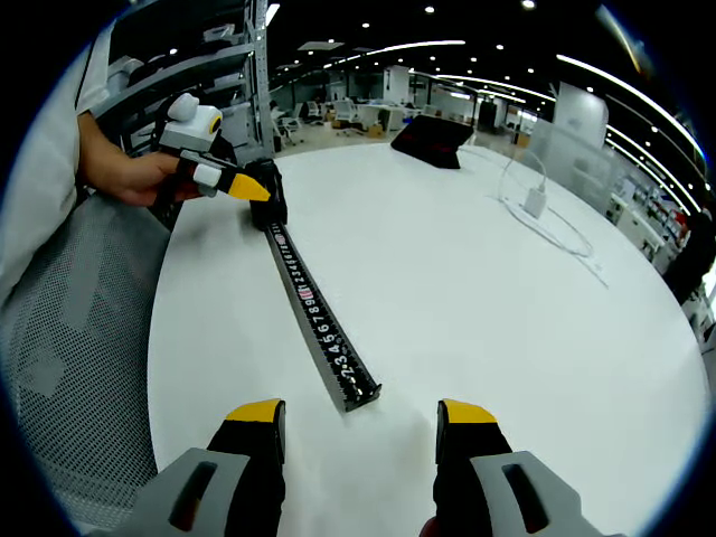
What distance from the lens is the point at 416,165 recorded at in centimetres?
48.6

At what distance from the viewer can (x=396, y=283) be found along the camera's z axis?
223 millimetres

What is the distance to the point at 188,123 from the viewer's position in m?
0.172

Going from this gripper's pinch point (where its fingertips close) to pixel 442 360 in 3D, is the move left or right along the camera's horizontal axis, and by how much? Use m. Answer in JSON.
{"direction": "right", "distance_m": 0.057}

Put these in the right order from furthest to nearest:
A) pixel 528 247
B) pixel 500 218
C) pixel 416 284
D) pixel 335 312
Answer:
1. pixel 500 218
2. pixel 528 247
3. pixel 416 284
4. pixel 335 312

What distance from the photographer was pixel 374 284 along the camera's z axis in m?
0.222

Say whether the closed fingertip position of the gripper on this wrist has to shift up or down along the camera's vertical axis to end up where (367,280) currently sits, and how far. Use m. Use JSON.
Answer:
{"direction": "up", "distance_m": 0.066}

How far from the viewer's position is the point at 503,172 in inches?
20.98

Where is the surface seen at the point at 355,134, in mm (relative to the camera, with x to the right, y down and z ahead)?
(-126, -2865, 3875)

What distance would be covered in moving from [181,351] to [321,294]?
5.53 inches

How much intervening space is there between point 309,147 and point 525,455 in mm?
4022

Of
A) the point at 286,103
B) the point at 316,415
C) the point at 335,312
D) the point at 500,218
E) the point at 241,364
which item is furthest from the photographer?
the point at 286,103

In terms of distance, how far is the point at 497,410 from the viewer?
136 mm

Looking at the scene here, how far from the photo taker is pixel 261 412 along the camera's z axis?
88mm

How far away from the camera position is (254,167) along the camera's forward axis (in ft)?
0.841

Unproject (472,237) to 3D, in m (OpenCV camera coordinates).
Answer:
(0.146, -0.062, 0.283)

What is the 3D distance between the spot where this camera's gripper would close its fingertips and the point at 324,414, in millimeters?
39

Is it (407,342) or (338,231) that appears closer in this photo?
(407,342)

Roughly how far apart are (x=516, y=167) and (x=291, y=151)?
3.411 m

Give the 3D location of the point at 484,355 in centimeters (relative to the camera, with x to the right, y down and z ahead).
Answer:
(10.0, 5.7, 16.9)

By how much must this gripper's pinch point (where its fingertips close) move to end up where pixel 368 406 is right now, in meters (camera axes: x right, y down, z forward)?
(0.001, 0.019, 0.018)

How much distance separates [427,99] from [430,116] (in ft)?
18.171

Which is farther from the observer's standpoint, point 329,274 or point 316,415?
point 329,274

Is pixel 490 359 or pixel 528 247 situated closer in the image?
pixel 490 359

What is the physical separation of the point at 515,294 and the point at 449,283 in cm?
7.8

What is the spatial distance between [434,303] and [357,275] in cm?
7.8

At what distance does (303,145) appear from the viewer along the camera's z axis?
3.309m
